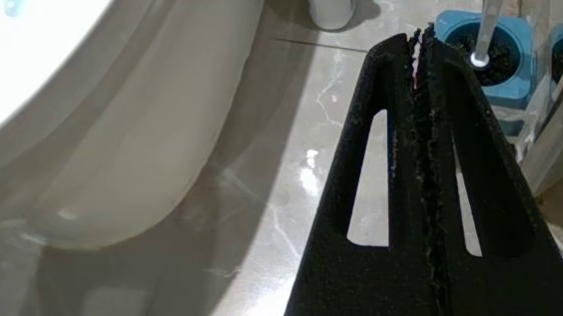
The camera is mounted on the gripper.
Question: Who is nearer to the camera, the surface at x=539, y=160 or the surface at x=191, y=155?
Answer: surface at x=539, y=160

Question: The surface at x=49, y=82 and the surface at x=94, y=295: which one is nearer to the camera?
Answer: surface at x=49, y=82

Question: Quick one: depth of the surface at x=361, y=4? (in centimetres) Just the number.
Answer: 86.2

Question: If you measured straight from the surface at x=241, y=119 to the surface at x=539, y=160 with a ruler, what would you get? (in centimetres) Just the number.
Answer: 37.8

